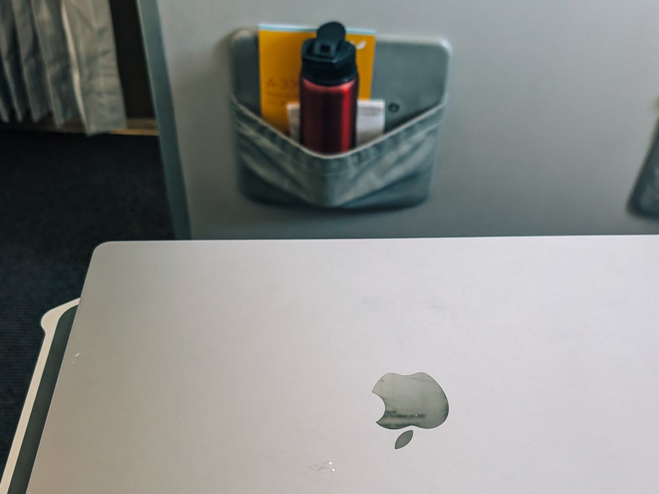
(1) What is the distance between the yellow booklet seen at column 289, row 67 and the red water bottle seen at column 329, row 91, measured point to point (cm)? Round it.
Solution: 9 cm
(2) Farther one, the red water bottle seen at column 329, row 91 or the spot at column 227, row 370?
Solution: the red water bottle seen at column 329, row 91
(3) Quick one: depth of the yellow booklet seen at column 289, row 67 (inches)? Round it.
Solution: 48 in
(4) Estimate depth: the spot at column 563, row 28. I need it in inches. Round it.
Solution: 47 in
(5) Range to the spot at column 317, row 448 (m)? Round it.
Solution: 0.76 m
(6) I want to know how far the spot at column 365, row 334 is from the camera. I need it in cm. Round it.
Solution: 82 cm
